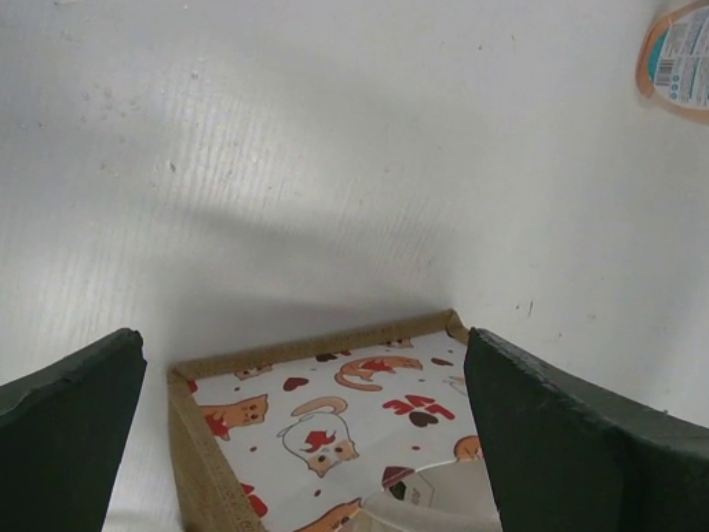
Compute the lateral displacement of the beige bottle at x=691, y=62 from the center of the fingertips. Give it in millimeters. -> Right: 261 millimeters.
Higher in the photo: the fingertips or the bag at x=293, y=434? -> The fingertips.
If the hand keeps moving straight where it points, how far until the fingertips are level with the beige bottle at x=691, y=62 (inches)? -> 10.4 inches.
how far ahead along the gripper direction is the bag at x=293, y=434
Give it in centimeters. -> 3.0 centimeters.
